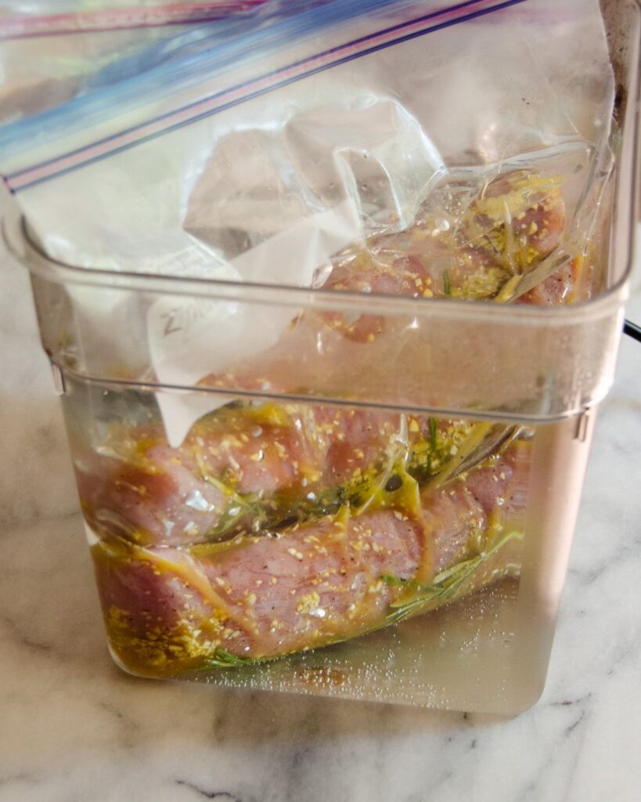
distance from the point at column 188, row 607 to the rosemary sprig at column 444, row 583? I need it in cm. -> 11.2
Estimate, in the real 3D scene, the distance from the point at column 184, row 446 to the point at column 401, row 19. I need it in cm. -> 19.6
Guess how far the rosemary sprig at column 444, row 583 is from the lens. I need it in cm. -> 66.1
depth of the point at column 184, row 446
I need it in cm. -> 61.0
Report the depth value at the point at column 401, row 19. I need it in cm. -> 62.6
